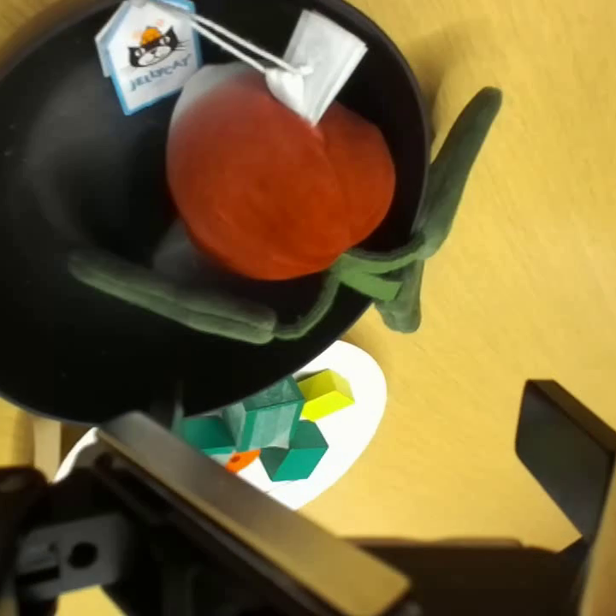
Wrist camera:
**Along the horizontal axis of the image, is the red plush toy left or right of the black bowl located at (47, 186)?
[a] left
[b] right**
[b] right

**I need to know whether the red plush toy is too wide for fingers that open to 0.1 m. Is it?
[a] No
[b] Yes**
[a] No

